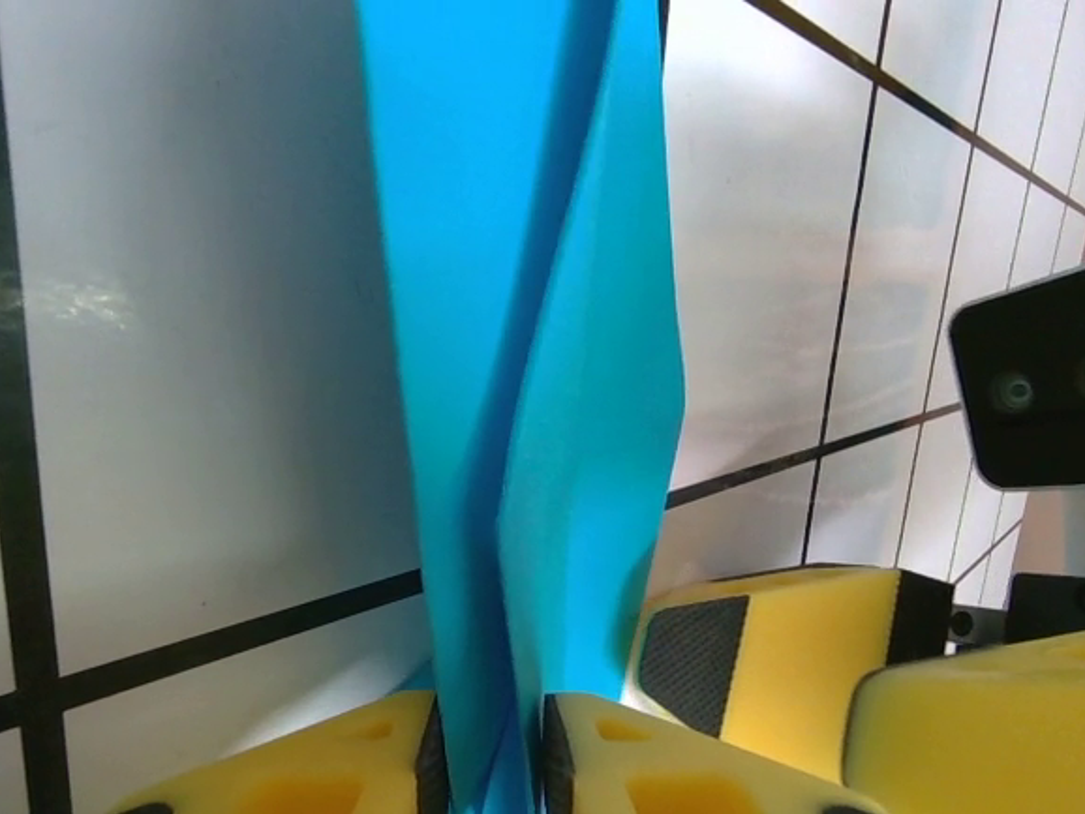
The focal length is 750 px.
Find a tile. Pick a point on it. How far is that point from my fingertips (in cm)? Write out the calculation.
Where the fingertips would meet: at (497, 724), depth ≈ 9.4 cm
Tile: at (216, 383), depth ≈ 8.2 cm
Forward = object depth − fingertip depth = 8.2 − 9.4 = -1.2 cm
Right of the fingertips ≈ -3.1 cm
Down from the fingertips ≈ -4.2 cm
Distance = √(forward² + right² + down²) = √((-1.2)² + (-3.1)² + (-4.2)²) = 5.4 cm
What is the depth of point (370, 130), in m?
0.088
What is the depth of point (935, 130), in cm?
23.0
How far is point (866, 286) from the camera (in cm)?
21.4
